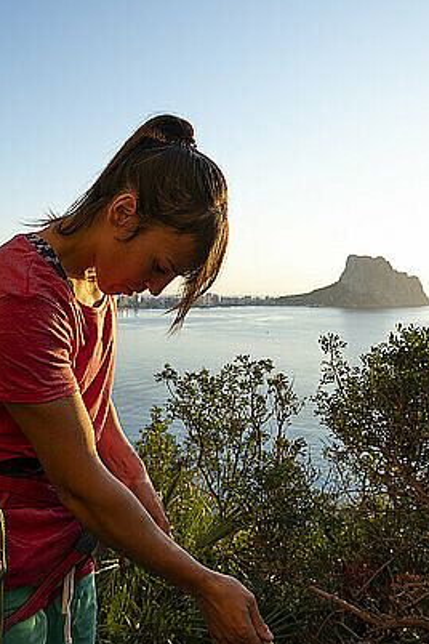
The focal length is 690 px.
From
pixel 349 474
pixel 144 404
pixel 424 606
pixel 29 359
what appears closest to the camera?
pixel 29 359

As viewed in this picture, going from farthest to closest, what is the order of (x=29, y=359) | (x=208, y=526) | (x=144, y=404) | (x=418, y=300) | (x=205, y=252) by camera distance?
(x=418, y=300) > (x=144, y=404) > (x=208, y=526) > (x=205, y=252) > (x=29, y=359)

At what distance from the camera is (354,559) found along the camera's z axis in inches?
98.7

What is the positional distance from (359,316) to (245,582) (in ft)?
7.04

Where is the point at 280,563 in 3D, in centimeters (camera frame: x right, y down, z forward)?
(25, 91, 265)

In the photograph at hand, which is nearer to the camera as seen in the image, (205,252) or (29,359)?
(29,359)

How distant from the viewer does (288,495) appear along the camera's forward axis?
9.21ft

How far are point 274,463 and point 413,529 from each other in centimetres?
64

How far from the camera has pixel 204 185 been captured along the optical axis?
120 centimetres

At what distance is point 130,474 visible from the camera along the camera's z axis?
1.53 m

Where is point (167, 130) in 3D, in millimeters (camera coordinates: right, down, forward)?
(-93, -375, 1351)

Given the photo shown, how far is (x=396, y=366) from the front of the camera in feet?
9.63

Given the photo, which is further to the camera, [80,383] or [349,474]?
[349,474]

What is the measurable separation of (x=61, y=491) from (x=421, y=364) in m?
2.13

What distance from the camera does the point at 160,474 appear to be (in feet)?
9.42

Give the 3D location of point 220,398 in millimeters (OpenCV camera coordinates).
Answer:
(27, 385, 3531)

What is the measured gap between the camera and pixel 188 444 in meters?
3.58

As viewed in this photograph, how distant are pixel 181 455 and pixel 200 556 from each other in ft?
2.46

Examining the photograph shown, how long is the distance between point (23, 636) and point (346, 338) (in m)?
2.44

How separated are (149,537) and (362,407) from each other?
2025mm

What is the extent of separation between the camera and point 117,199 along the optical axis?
46.7 inches

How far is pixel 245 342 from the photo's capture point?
4.90 meters

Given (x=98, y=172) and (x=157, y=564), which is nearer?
(x=157, y=564)
